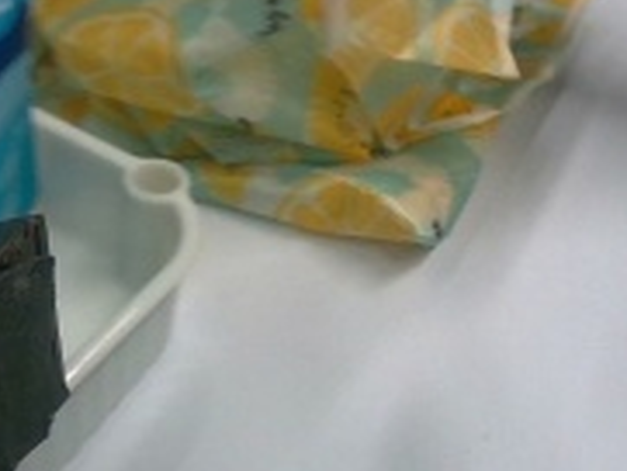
### Camera distance of the spot at 285,91?
219 millimeters

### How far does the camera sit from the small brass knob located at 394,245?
not visible

### For this image, determine the depth of the spot at 112,133.
254 millimeters

### Give a pixel on any cloth, and its distance along the optical axis in millimetres.
306,1, 191 millimeters

